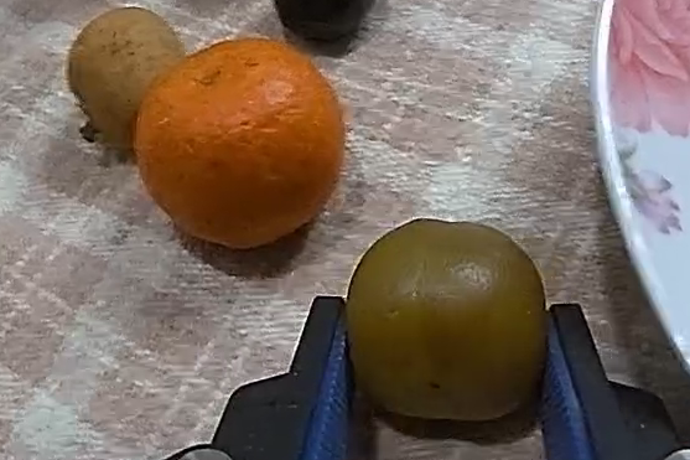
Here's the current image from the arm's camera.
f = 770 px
> Is the 0.06 meters opening of the gripper too small for the greenish-brown round fruit at (449,313)? (yes/no)
no
> Tell me: right or left, which way does the greenish-brown round fruit at (449,313) have to move to be centred across the width of the photo?
left
